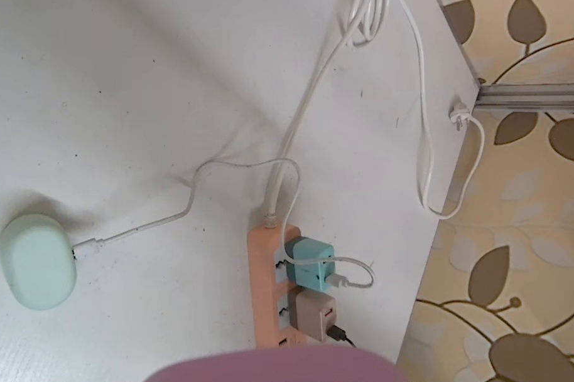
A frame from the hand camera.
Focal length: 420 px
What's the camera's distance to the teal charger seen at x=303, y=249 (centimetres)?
~40.7 centimetres.
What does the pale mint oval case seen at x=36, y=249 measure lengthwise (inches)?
~2.4 inches.
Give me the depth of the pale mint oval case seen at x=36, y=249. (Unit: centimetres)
~26.9 centimetres.
